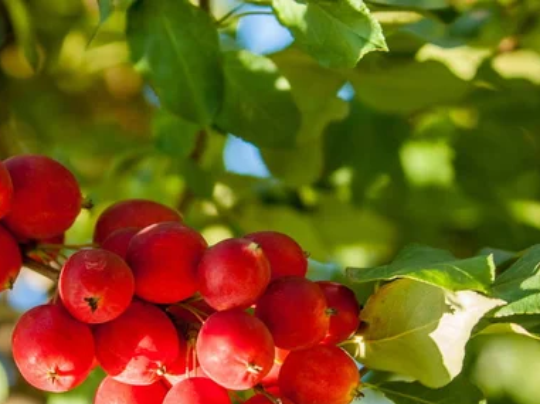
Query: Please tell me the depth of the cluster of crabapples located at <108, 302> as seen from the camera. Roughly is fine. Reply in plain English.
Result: The camera is 0.39 m from the cluster of crabapples located at <108, 302>.
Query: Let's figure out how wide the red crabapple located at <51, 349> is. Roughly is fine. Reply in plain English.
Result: About 0.02 m, judging by the image.
